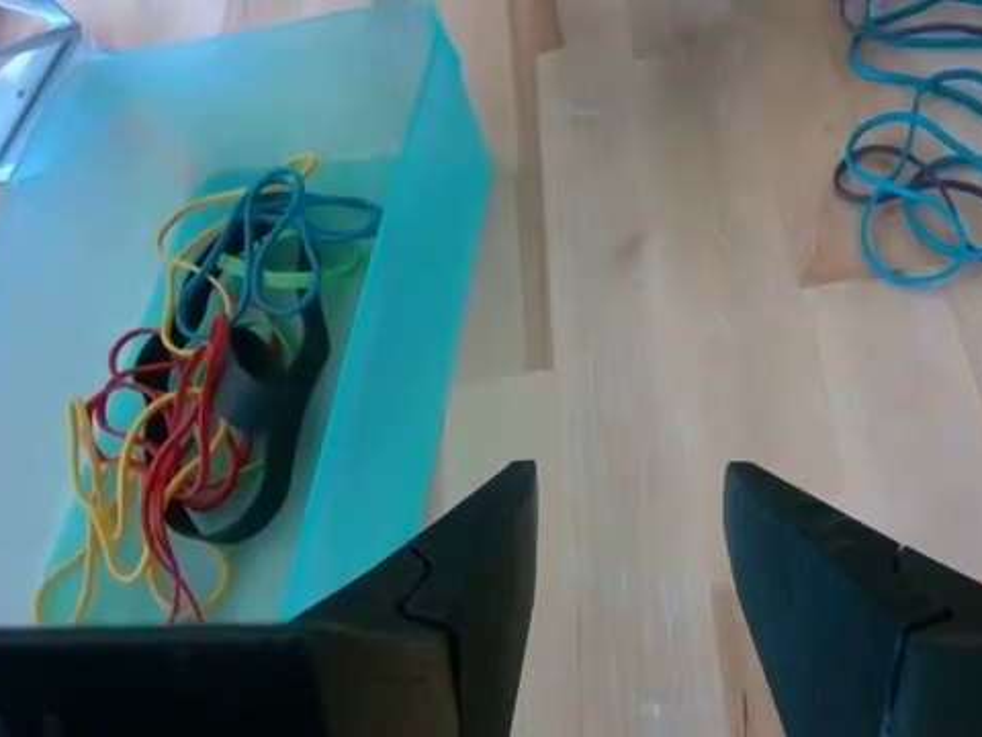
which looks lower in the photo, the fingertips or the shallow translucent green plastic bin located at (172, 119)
the fingertips
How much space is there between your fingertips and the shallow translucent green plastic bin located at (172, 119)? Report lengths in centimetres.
30.3 centimetres
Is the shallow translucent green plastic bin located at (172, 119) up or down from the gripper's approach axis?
up
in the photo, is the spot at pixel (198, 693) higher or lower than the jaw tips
lower
